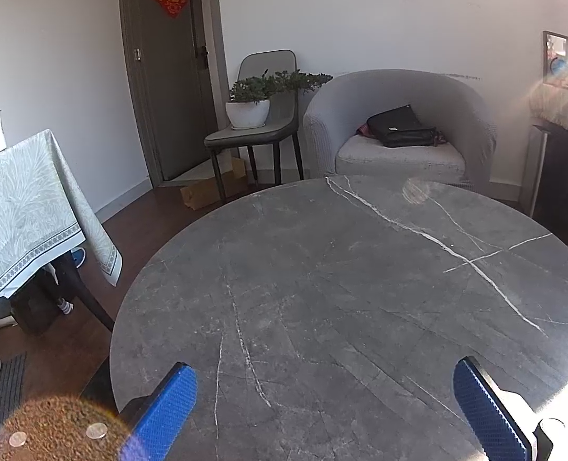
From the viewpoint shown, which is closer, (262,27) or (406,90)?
(406,90)

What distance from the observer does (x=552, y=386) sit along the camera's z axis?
13.6cm

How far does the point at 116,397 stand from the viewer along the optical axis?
0.190 meters

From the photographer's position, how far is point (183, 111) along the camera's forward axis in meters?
2.578

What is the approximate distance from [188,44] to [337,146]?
6.972ft

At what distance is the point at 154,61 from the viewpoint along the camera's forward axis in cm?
218.0

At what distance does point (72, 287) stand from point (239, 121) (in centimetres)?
109.8

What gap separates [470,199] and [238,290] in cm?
32.9

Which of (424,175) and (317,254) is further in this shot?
(424,175)

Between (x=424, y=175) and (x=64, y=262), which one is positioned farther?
(x=424, y=175)

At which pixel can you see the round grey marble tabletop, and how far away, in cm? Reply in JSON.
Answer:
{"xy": [361, 335], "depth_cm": 21.7}

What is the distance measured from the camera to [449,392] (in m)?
0.159

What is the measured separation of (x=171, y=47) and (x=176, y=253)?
8.647 ft

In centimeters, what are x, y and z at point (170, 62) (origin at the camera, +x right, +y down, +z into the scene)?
(-98.2, -142.0, 231.9)

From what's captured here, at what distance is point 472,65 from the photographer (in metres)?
1.263

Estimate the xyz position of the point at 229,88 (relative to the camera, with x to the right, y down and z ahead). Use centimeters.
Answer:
(-35.4, -88.0, 183.8)

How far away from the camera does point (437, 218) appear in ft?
1.145

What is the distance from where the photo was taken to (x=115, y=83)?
6.437 feet
